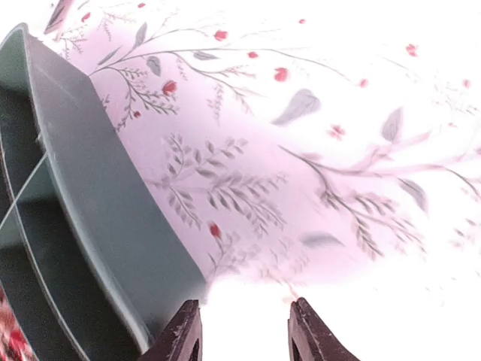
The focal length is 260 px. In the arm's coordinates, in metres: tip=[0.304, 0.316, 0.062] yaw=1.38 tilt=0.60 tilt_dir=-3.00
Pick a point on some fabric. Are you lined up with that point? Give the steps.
Fabric: pixel (301, 137)
Spot straight below the gripper: (263, 278)
Offset right in the image ≈ 0.025 m
Offset up in the image ≈ 0.082 m
Image right, in the arm's axes = (cos(yaw), sin(yaw)) = (cos(1.38), sin(1.38)) = (0.190, 0.982)
Image up, in the arm's axes = (-sin(yaw), cos(yaw)) = (-0.982, 0.190)
Move = offset right · image right + offset up · image up = 0.025 · (0.190, 0.982) + 0.082 · (-0.982, 0.190) = (-0.076, 0.040) m
New position = tip + move = (0.304, 0.316) + (-0.076, 0.040) = (0.228, 0.356) m
Length of the move = √((-0.076)² + 0.040²) = 0.086 m
Lined up (within 0.02 m)? 0.086 ≥ 0.02, so no
